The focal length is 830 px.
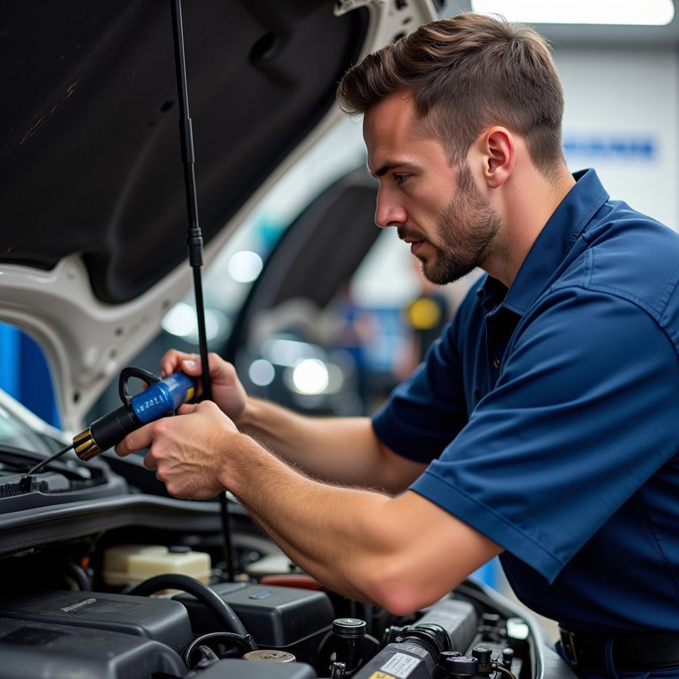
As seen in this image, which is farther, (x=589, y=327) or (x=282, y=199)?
(x=282, y=199)

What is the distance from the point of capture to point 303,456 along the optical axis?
1.62 metres

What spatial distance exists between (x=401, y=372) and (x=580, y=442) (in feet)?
18.2

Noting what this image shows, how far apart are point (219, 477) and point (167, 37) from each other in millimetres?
614

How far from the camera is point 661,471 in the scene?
1032mm

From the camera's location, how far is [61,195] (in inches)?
50.1

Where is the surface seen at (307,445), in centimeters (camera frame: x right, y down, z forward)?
(-6, 21, 162)

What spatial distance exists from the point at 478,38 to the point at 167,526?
92 cm

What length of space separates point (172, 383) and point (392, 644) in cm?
49

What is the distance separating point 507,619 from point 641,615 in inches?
17.8

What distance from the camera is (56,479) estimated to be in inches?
47.0

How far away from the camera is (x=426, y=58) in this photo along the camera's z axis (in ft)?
3.93

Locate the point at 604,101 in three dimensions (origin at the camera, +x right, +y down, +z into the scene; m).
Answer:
(2.64, -2.37, 8.22)

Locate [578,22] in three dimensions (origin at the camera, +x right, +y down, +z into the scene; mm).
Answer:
(2006, -2655, 6933)

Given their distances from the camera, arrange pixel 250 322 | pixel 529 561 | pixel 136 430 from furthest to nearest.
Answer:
pixel 250 322 → pixel 136 430 → pixel 529 561

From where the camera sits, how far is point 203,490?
1.10 metres

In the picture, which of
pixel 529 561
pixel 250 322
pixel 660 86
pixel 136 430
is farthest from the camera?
pixel 660 86

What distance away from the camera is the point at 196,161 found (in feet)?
4.80

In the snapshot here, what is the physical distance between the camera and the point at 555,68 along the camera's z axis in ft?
4.31

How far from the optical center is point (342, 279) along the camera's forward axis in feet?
19.8

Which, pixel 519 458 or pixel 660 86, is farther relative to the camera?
pixel 660 86

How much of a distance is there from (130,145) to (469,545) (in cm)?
81

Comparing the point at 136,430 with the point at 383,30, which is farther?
the point at 383,30
